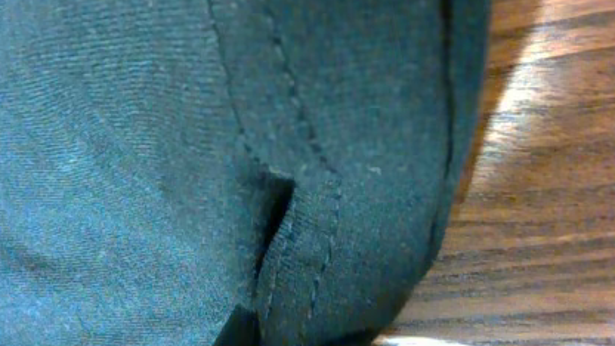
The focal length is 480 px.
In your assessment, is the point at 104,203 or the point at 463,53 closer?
the point at 463,53

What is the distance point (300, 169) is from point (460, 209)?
0.089 ft

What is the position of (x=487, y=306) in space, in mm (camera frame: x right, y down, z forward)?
(31, 23, 86)

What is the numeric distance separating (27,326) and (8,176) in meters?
0.04

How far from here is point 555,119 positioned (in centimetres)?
7.0

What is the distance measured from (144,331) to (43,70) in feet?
0.20

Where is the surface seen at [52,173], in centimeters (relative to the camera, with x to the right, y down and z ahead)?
(-5.4, 0.0, 10.0)

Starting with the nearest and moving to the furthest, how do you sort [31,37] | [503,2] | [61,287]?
[503,2]
[31,37]
[61,287]

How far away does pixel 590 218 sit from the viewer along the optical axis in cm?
7.4

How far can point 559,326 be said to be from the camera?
3.26 inches

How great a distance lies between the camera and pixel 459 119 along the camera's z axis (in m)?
0.07

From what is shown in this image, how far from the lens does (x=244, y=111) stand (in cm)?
7.9

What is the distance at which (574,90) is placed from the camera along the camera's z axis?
67 millimetres

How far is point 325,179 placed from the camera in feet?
0.26

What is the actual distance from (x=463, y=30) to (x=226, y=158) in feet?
0.14

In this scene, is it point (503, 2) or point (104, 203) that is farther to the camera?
point (104, 203)

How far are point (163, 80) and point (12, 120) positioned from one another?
4.1cm

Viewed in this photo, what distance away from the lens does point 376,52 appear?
0.235 feet

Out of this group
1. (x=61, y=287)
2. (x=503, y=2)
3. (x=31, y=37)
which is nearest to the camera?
(x=503, y=2)

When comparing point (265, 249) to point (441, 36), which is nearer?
point (441, 36)

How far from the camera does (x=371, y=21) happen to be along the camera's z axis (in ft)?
0.23

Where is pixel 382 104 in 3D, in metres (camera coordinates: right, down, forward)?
(0.011, -0.011, 0.074)
